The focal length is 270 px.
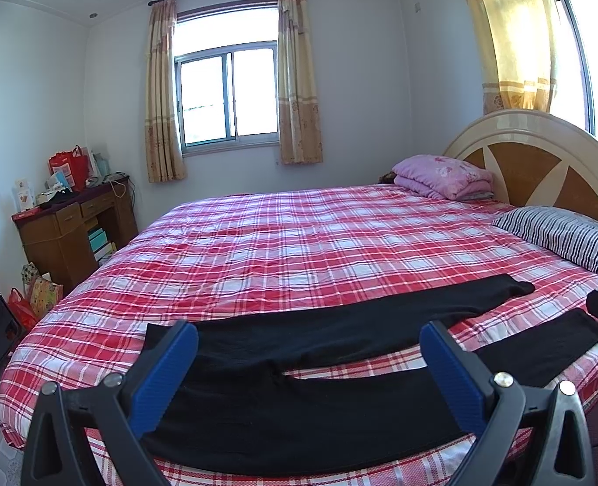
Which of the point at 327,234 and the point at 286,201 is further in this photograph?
the point at 286,201

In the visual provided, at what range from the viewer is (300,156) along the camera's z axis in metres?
2.209

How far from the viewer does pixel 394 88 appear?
2.177m

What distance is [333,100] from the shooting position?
2.207m

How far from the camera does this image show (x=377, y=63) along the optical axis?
2.080 metres

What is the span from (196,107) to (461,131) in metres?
2.311

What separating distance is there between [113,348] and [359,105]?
2.538 m

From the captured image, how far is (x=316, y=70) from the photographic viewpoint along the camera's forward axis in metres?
2.091

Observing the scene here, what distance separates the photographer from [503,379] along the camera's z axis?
0.059 m

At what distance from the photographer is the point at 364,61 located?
2.073 m

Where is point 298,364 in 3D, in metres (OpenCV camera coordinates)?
(-0.002, 0.187, 0.384)

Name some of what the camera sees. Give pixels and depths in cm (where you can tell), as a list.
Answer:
- striped pillow (568, 240)
- red plaid bedspread (298, 236): 91.3 cm
- headboard (547, 157)

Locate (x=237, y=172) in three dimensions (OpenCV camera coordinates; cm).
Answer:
(-57.4, -65.2, 238.8)

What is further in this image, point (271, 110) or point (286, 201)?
point (271, 110)

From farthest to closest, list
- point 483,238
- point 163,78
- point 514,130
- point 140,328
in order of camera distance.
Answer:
1. point 163,78
2. point 514,130
3. point 483,238
4. point 140,328

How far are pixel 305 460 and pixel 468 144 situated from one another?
6.156 ft

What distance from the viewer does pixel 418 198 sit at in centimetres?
129.0

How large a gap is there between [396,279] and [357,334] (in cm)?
22.6
